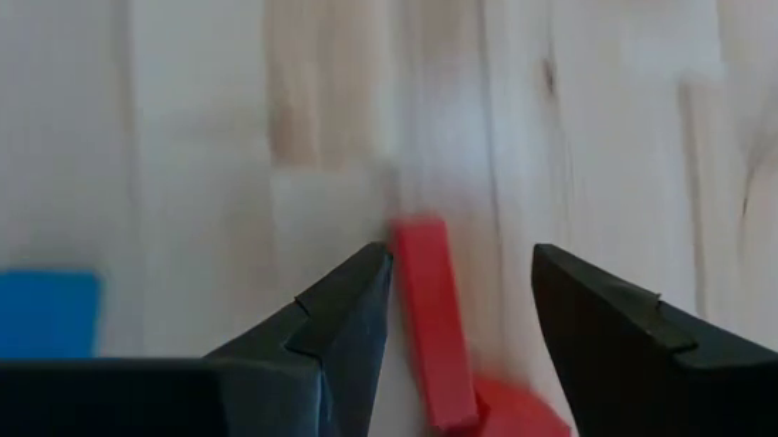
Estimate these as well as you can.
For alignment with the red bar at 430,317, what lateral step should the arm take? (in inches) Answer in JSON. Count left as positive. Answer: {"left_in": 0.3}
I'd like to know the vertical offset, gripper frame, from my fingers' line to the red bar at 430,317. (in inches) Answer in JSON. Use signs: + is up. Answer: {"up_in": -1.1}
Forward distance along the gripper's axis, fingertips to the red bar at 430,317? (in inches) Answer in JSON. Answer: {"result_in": 0.7}
